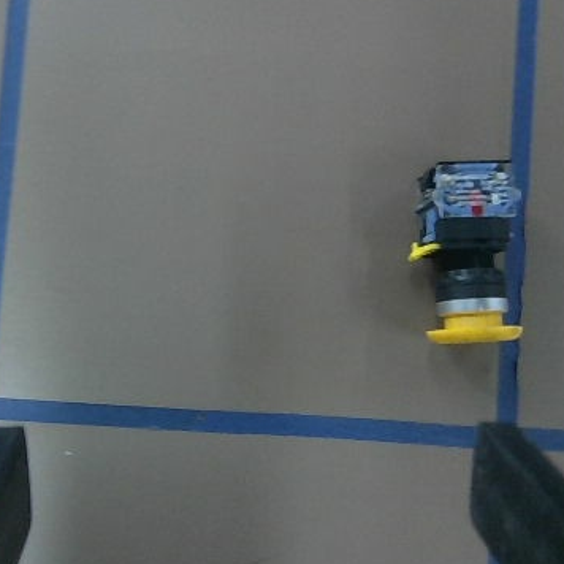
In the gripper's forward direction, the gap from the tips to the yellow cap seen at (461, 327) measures 15.7 cm.
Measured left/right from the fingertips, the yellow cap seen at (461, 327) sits 9.8 cm right.
